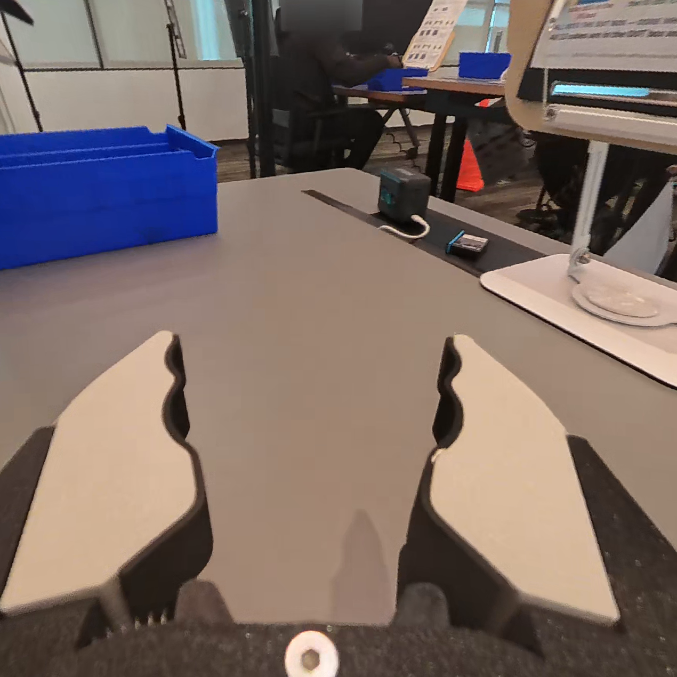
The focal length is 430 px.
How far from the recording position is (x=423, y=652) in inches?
1.90

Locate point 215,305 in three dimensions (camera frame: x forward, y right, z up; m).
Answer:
(0.408, -0.119, 0.030)

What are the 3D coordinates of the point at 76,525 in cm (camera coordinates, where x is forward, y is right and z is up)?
(6.4, -4.1, -3.0)

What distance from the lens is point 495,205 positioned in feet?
11.316

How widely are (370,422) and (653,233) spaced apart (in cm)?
154.2

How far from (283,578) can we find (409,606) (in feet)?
0.526

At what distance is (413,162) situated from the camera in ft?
15.260

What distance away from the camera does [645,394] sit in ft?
1.057

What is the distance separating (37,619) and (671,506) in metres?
0.295

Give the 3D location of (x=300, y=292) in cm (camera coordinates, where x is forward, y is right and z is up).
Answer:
(43.7, -3.9, 4.4)

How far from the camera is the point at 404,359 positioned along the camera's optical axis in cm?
34.8

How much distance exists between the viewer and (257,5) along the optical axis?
1.183 meters

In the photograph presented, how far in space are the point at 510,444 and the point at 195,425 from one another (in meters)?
0.229

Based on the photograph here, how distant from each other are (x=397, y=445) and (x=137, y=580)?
221mm

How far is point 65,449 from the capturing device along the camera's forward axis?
0.254 ft

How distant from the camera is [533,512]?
2.83 inches

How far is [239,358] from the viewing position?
0.338 m

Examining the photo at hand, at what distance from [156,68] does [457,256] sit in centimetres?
513.7
